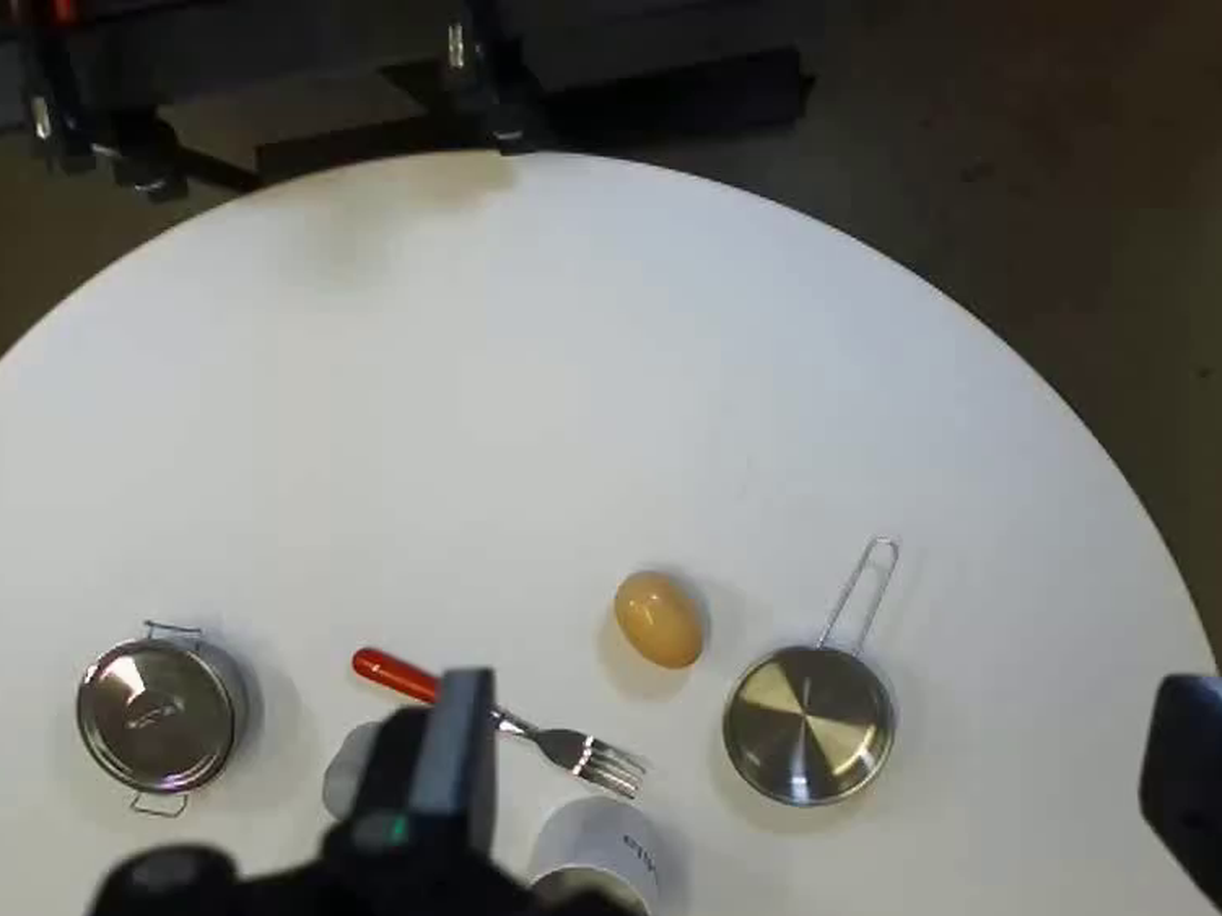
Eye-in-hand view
Seen from the camera, the silver pan near column 807, row 724 lies at a depth of 0.70 m.
Seen from the camera, the egg near column 658, row 619 lies at a depth of 0.68 m.
Edge to edge, the egg near column 658, row 619 spans 0.06 m.
As the crow flies, the silver pan near column 807, row 724 to the egg near column 658, row 619 is 0.11 m.
